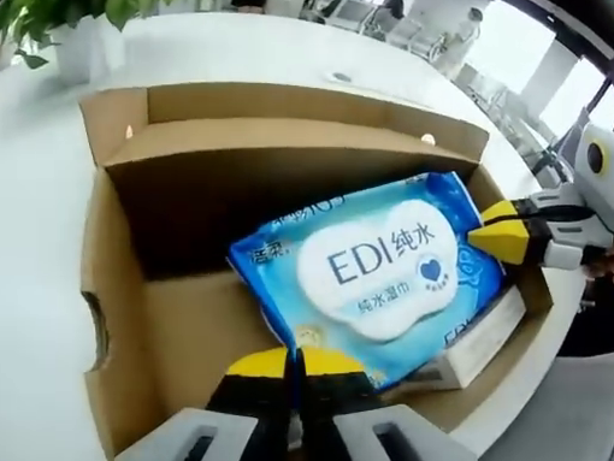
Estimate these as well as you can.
What is the distance between pixel x=393, y=120 and pixel x=448, y=248, measured point to point (mm)? distance from pixel x=393, y=120 to pixel x=448, y=248 is roughly 219 mm
Who is nearer to the camera, pixel x=393, y=120 or pixel x=444, y=285? For pixel x=393, y=120 versus pixel x=444, y=285, closer to the camera is pixel x=444, y=285.
How far off is pixel x=387, y=276 from pixel x=444, y=285 (mm)? Straight-line distance, pixel x=444, y=285 to pixel x=387, y=276: 42 mm.
How far would I have to move to get from pixel x=482, y=204 to pixel x=151, y=296 in a straight line (mm)? The distance from pixel x=482, y=204 to pixel x=151, y=296 is 283 mm.
Looking at this photo, what's the depth of pixel x=266, y=347 (mm)? Pixel x=266, y=347 sits 150 mm from the camera.
How much distance separates the camera from pixel x=482, y=204 (mm)? The camera depth at pixel x=482, y=204 is 199 mm.
Report the depth value at pixel x=448, y=248. Measure in mm. The picture puts pixel x=448, y=248 at a depth of 151 mm.
Where along the depth axis is pixel x=387, y=276, counting from the camera (mm)? The distance between the camera and pixel x=387, y=276 comes out to 135 mm.
